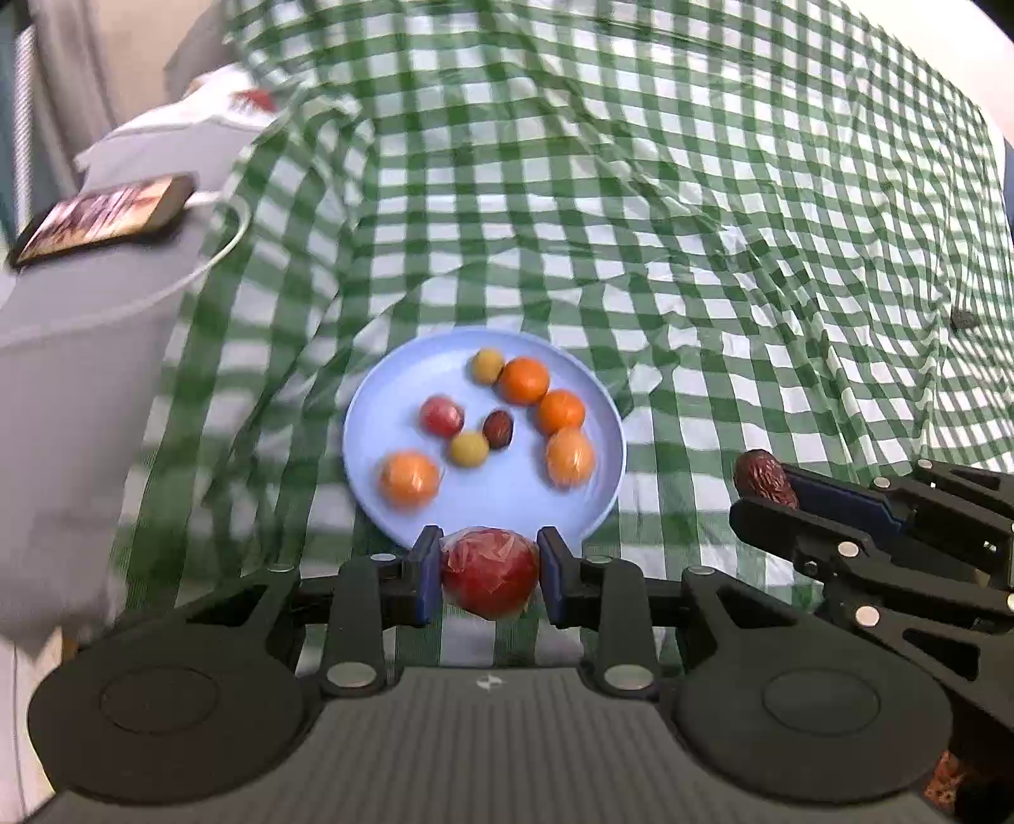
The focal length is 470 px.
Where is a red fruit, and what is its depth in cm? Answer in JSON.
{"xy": [490, 580], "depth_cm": 12.3}
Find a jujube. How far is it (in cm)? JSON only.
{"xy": [764, 479], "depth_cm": 14.9}
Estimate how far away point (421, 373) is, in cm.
36.7
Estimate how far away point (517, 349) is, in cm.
38.2
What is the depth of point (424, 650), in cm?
26.2
